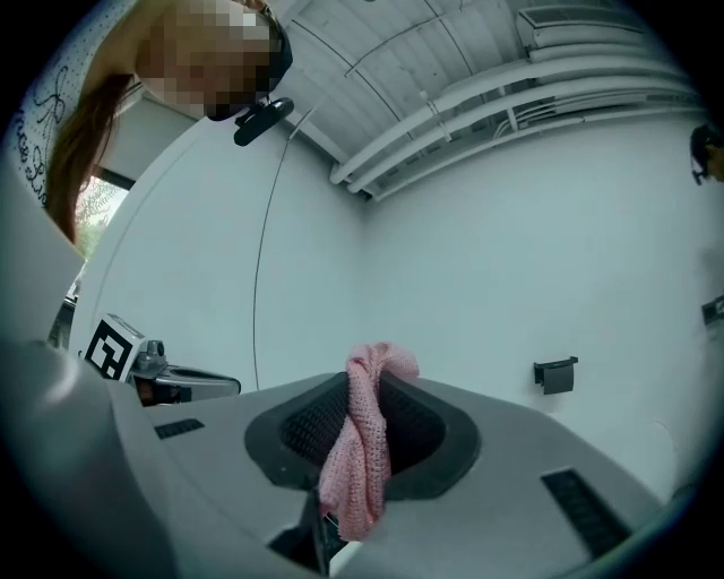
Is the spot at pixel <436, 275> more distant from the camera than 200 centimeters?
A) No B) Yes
A) No
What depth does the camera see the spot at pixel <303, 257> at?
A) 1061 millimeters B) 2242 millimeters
A) 1061 millimeters
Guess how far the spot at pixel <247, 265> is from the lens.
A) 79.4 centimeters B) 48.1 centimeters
A) 79.4 centimeters
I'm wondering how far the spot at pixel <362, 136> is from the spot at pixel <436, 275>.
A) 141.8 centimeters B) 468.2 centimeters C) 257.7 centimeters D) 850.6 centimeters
A) 141.8 centimeters
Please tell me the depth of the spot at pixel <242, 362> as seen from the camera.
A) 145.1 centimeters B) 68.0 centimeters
B) 68.0 centimeters
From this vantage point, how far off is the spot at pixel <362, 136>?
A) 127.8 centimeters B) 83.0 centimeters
A) 127.8 centimeters
